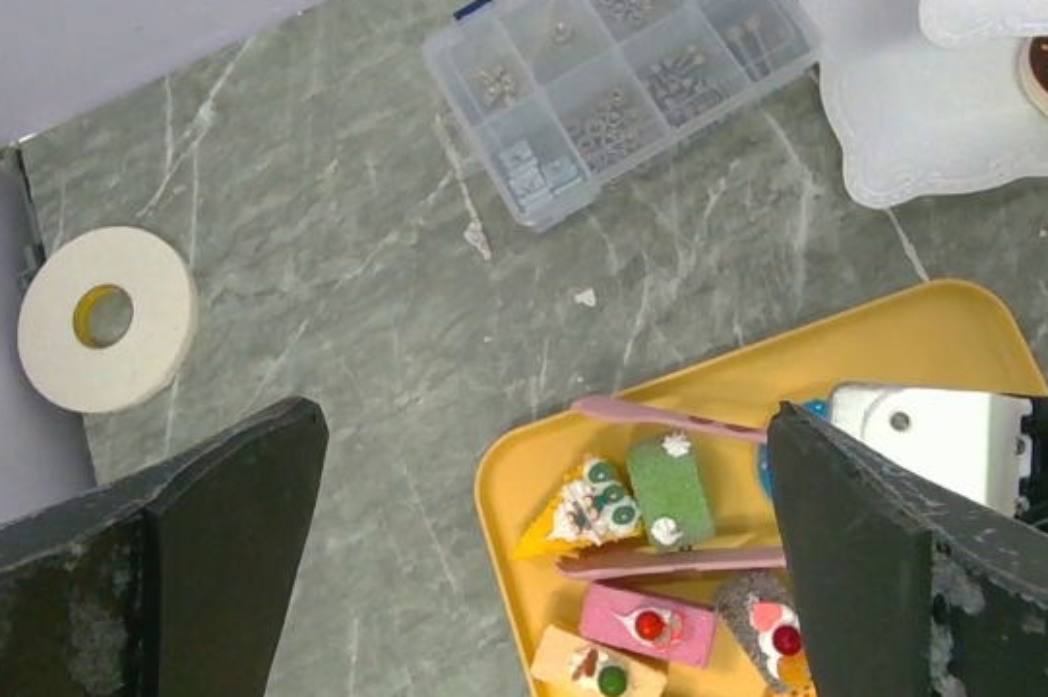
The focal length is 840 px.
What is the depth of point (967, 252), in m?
0.470
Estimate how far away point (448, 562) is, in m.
0.472
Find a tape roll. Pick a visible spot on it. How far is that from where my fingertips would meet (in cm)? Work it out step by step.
Where the fingertips would meet: pixel (540, 415), depth ≈ 14.9 cm
Tape roll: pixel (95, 370), depth ≈ 52.2 cm
Ahead = object depth − fingertip depth = 52.2 − 14.9 = 37.3 cm
Right of the fingertips ≈ -29.5 cm
Down from the fingertips ≈ 1.6 cm
Total distance = √(ahead² + right² + down²) = √(37.3² + (-29.5)² + 1.6²) = 47.6 cm
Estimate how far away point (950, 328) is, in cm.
45.9
